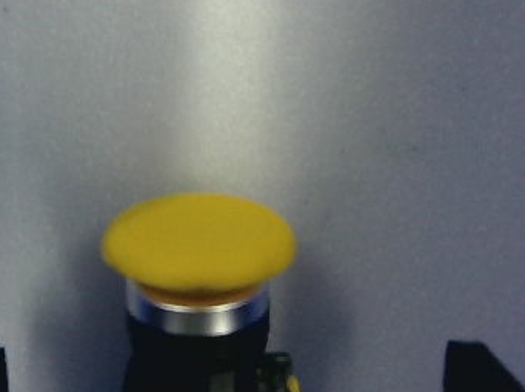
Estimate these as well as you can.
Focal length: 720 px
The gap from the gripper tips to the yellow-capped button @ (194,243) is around 33 millimeters.
